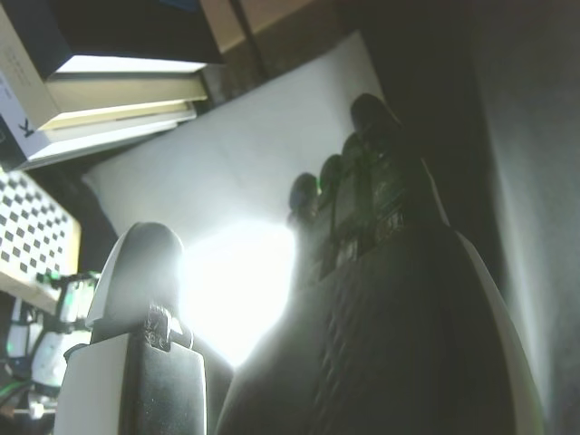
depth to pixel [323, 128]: 14.4 in
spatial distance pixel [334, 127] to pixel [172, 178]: 10.7 in
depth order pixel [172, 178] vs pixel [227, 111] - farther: pixel [172, 178]
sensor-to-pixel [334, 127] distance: 14.2 in
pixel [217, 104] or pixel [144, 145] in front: pixel [217, 104]
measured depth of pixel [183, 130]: 16.9 in
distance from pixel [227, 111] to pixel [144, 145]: 6.3 in
